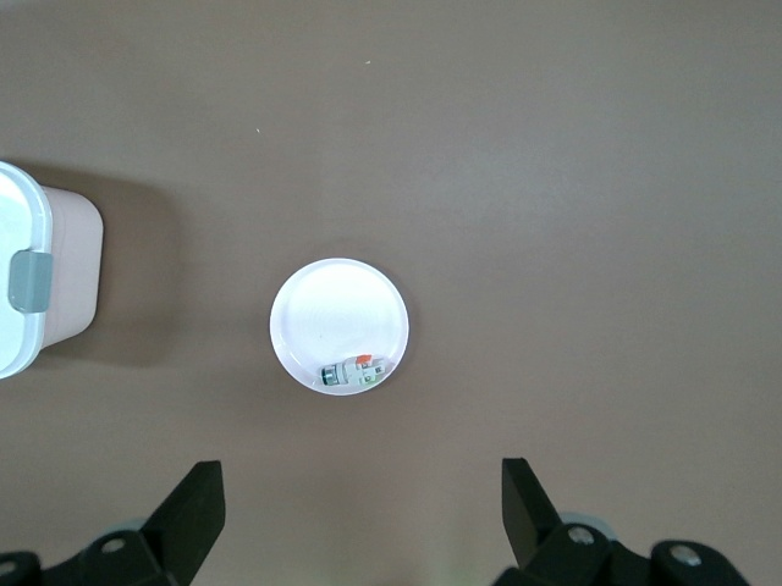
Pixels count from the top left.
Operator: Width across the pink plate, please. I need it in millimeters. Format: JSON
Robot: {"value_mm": 186}
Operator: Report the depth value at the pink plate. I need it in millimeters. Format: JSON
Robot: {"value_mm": 637}
